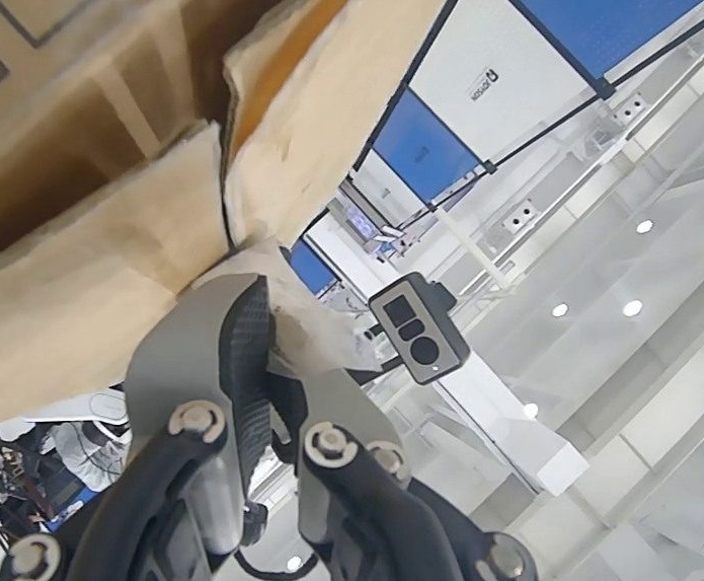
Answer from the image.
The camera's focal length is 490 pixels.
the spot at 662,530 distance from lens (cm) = 459
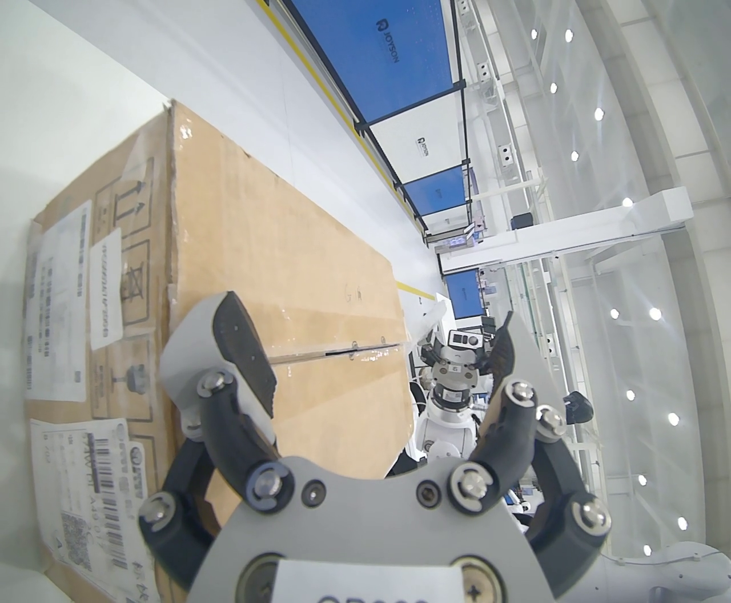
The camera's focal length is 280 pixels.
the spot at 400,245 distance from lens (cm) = 382
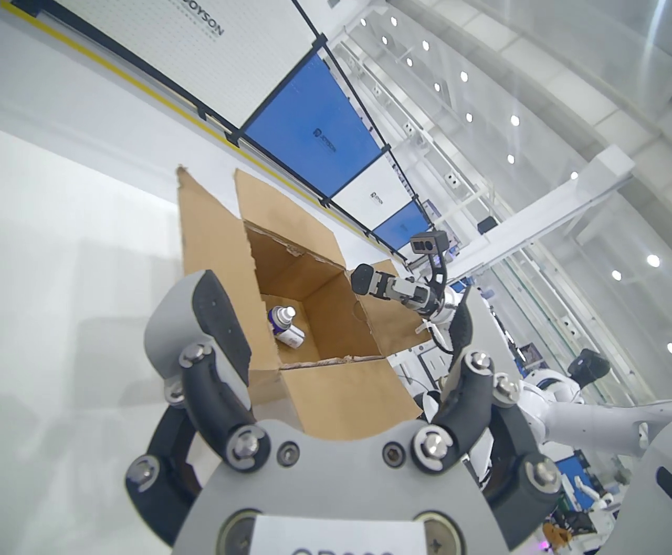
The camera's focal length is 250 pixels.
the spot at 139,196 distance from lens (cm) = 44
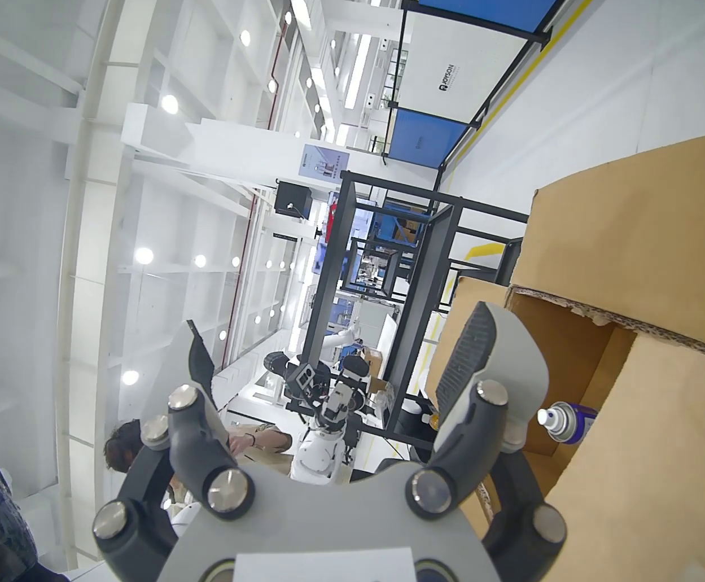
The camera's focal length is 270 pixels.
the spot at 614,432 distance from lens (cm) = 18
